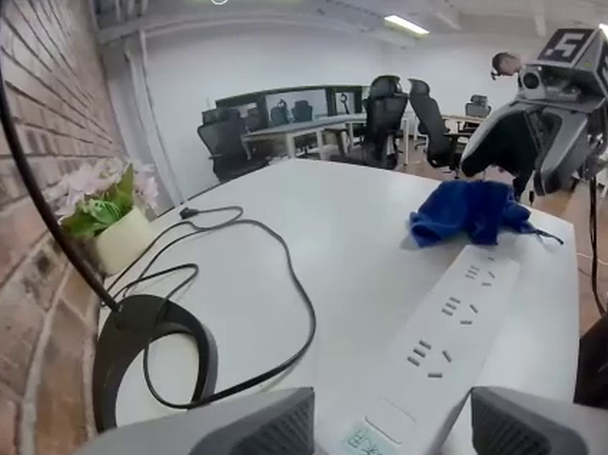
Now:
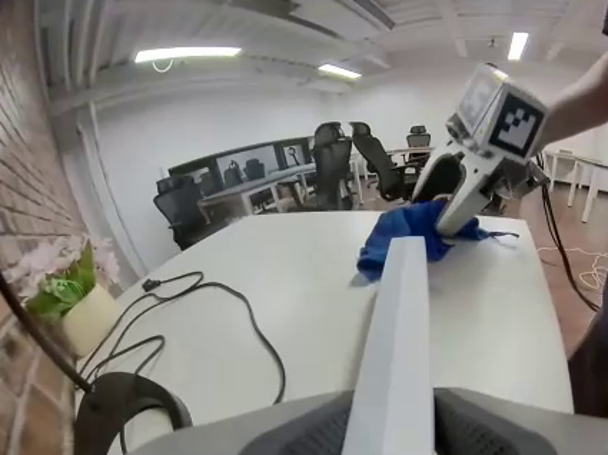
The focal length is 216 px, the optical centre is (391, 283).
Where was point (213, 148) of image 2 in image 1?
[264, 84]
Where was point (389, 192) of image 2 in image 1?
[437, 158]
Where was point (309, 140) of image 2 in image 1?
[363, 90]
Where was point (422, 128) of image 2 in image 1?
[484, 98]
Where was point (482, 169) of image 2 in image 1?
moved
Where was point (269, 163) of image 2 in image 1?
[318, 107]
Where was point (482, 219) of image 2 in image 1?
[534, 213]
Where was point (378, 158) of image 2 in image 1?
[432, 120]
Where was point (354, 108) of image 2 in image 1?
[416, 64]
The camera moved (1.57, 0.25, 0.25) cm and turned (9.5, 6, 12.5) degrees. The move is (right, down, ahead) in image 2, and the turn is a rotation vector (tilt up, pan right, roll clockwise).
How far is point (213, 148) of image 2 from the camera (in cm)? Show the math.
Same point in image 1: (264, 84)
Lens distortion: too large to triangulate
Estimated depth ≈ 259.6 cm
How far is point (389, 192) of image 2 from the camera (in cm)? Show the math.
Same point in image 1: (437, 158)
Lens distortion: too large to triangulate
Estimated depth ≈ 199.7 cm
